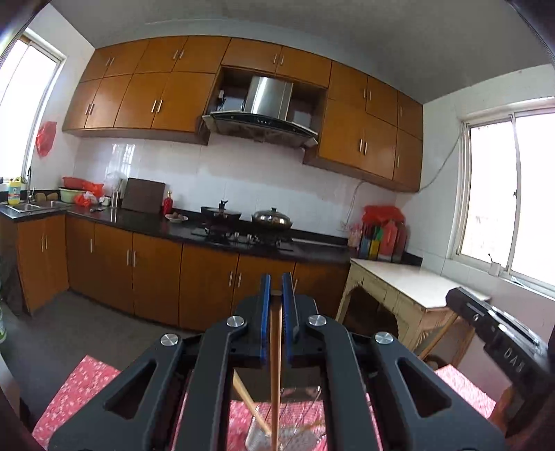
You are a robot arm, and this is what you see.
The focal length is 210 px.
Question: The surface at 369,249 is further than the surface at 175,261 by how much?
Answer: Roughly 0.59 metres.

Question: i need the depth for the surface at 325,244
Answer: Roughly 1.98 metres.

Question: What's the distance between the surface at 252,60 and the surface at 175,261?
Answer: Roughly 1.62 metres.

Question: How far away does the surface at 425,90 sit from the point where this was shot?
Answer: Roughly 1.39 metres.

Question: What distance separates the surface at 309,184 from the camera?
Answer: Roughly 1.92 metres.

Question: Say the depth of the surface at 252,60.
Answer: Roughly 1.34 metres.

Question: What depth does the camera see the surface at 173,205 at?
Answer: Roughly 1.75 metres.

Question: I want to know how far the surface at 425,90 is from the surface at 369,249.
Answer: Roughly 1.71 metres.

